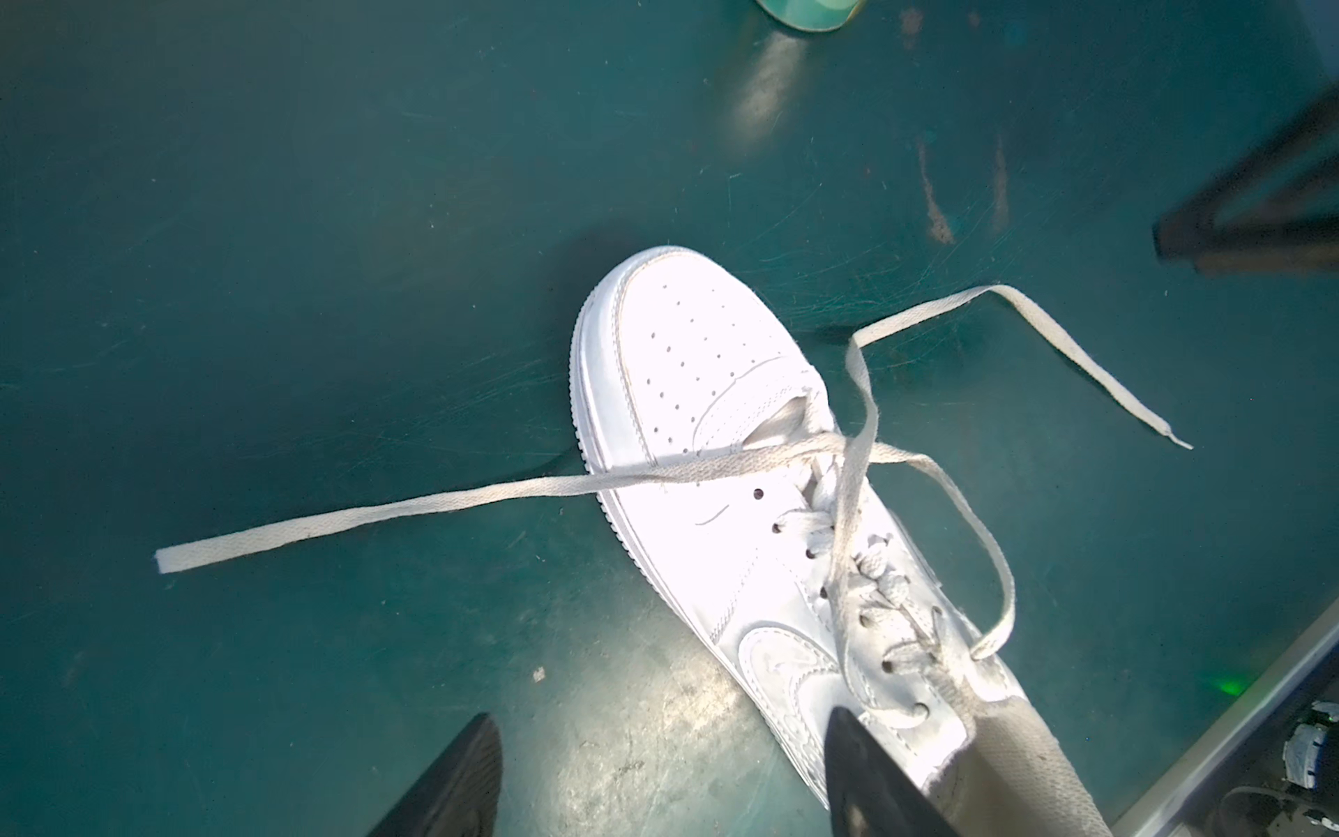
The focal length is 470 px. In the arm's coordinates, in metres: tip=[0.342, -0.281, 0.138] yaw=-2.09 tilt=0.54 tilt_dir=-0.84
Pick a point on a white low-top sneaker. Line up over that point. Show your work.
White low-top sneaker: at (755, 527)
Going straight down, the gripper lands at: (603, 594)
Offset right in the image ~ 0.049 m
Offset up in the image ~ 0.033 m
Image right, in the arm's axes = (cos(yaw), sin(yaw)) = (cos(-2.09), sin(-2.09)) = (-0.496, -0.868)
Image up, in the arm's axes = (-sin(yaw), cos(yaw)) = (0.868, -0.496)
Move = offset right * image right + offset up * image up = 0.049 * (-0.496, -0.868) + 0.033 * (0.868, -0.496) = (0.004, -0.059) m
New position = tip + move = (0.342, -0.281) + (0.004, -0.059) = (0.346, -0.340) m
Distance to move = sqrt(0.004**2 + (-0.059)**2) = 0.059 m
Already lined up (within 0.02 m)? 0.059 >= 0.02, so no
